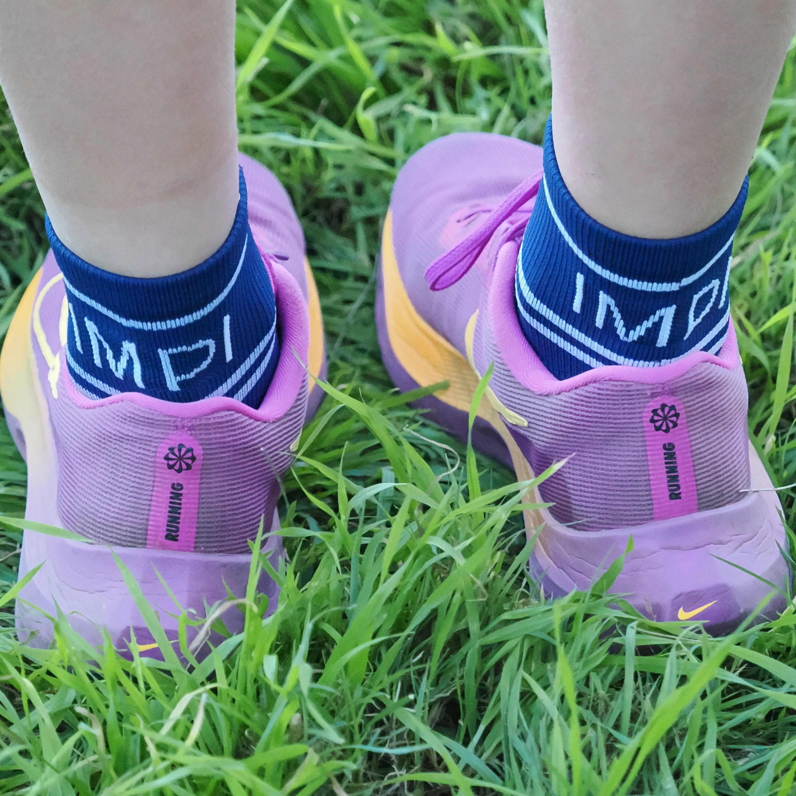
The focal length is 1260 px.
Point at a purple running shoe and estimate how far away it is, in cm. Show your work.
Position in the image: (591, 415)
Opposite edges: (396, 181), (762, 614)
Size in the image = √((762 − 396)² + (614 − 181)²) = 567 px
Real size ≈ 20.7 cm
Depth = focal length × real size / size in the image = 1260 × 20.7 / 567 = 46.0 cm
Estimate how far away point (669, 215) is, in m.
0.410
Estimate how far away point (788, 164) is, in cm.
62.4
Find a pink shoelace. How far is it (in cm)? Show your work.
Position in the image: (481, 236)
Opposite edges: (430, 286), (541, 177)
Size in the image = √((541 − 430)² + (286 − 177)²) = 156 px
Real size ≈ 6.4 cm
Depth = focal length × real size / size in the image = 1260 × 6.4 / 156 = 51.7 cm
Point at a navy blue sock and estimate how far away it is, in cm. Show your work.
Position in the image: (617, 287)
Opposite edges: (516, 270), (729, 306)
Size in the image = √((729 − 516)² + (306 − 270)²) = 216 px
Real size ≈ 7.5 cm
Depth = focal length × real size / size in the image = 1260 × 7.5 / 216 = 43.8 cm
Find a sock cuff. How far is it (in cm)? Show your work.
Position in the image: (162, 290)
Opposite edges: (70, 296), (263, 264)
Size in the image = √((263 − 70)² + (296 − 264)²) = 196 px
Real size ≈ 6.6 cm
Depth = focal length × real size / size in the image = 1260 × 6.6 / 196 = 42.4 cm
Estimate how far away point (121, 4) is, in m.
0.364
